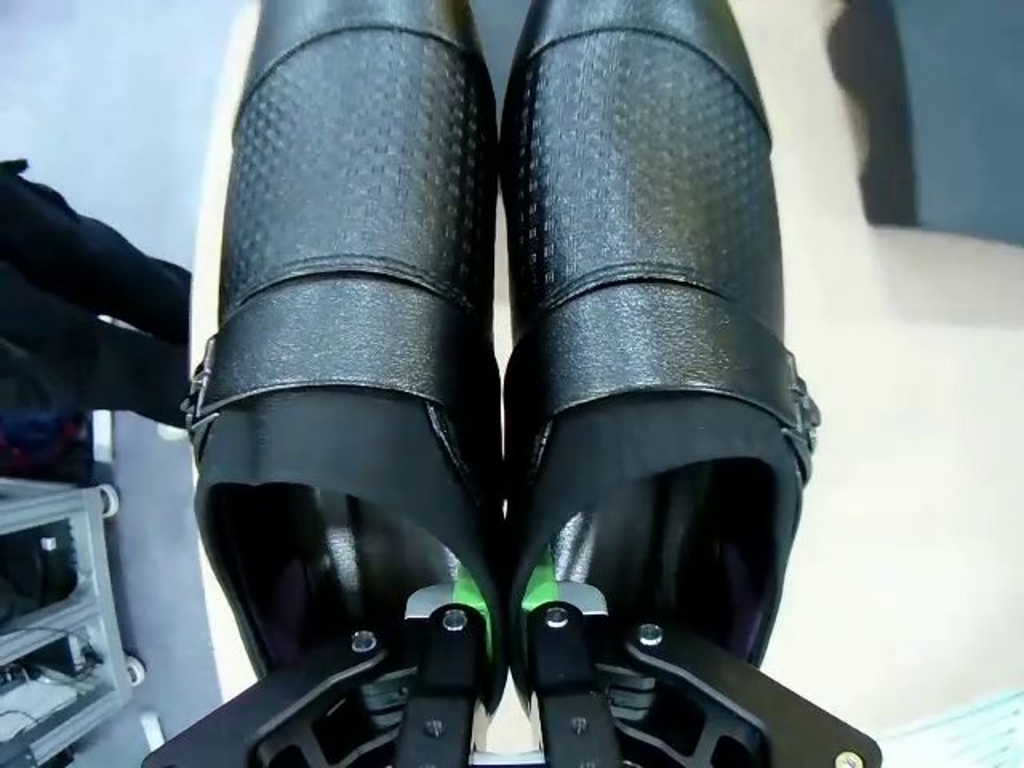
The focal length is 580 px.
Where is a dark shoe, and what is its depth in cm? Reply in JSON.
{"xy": [660, 408], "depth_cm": 10.8}
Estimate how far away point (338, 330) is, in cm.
11.2
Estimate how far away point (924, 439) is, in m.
0.345
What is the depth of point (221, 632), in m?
0.375
